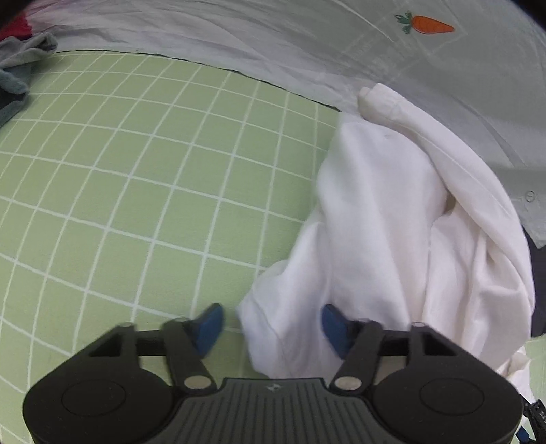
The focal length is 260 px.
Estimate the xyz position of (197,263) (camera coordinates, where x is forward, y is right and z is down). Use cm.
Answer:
(16.9, -5.2, 1.2)

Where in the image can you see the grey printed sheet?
[307,41]

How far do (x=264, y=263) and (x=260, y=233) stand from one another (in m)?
0.024

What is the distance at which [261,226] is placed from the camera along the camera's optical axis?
0.195 metres

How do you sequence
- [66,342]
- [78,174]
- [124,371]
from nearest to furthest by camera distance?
[124,371] → [66,342] → [78,174]

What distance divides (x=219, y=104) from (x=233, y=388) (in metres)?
0.259

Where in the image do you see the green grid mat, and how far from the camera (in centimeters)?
(137,178), 17.6 centimeters

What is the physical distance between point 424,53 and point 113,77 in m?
0.408

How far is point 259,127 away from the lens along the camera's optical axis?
0.237 metres

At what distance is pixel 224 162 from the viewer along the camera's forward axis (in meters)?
0.207

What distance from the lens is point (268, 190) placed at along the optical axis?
211mm

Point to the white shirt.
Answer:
(403, 222)

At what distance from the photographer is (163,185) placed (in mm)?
181

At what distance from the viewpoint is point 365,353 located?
0.237ft

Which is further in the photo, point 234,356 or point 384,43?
point 384,43

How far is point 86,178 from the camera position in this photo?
0.528 ft

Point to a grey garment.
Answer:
(20, 65)

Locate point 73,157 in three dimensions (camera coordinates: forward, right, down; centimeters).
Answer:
(16.2, -17.6, -7.7)

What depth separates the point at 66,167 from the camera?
0.515ft

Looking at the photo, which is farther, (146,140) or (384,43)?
(384,43)

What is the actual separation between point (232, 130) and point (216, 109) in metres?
0.036
